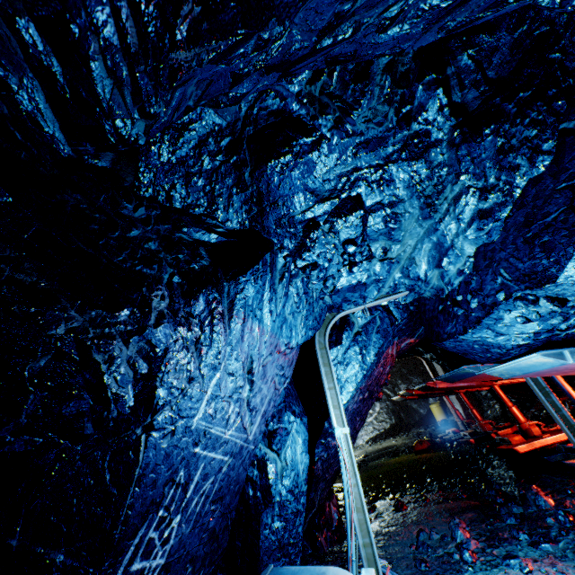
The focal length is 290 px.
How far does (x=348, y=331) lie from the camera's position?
4809 millimetres

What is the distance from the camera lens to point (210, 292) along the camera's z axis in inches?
101

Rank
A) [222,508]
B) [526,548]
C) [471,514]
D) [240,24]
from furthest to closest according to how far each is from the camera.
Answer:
[471,514], [526,548], [222,508], [240,24]

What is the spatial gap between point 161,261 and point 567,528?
6042 mm

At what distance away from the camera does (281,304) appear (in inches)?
140

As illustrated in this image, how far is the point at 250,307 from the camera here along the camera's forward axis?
3.03 meters

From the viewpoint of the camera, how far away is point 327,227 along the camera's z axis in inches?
134

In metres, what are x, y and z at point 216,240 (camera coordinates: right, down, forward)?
(-0.71, -0.47, 2.85)

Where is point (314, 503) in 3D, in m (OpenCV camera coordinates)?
(0.46, 3.77, 5.01)

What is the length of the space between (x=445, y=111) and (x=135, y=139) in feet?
9.59

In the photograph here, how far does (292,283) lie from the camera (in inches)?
142

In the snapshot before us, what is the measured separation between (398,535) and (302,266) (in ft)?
17.6

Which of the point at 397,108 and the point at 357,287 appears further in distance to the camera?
the point at 357,287

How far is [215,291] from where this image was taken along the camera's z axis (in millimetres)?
2602

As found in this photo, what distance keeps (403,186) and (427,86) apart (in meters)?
0.97

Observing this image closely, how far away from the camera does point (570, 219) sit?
251 centimetres

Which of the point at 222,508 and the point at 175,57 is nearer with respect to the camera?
the point at 175,57

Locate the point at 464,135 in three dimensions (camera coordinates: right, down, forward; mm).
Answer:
(1801, -1554, 2934)

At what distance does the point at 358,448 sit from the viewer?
16594 millimetres

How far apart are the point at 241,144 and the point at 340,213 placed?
132 cm

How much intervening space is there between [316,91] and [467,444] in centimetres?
1232

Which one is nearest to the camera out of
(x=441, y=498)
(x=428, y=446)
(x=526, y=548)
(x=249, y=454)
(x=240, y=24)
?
(x=240, y=24)

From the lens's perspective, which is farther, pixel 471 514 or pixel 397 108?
pixel 471 514
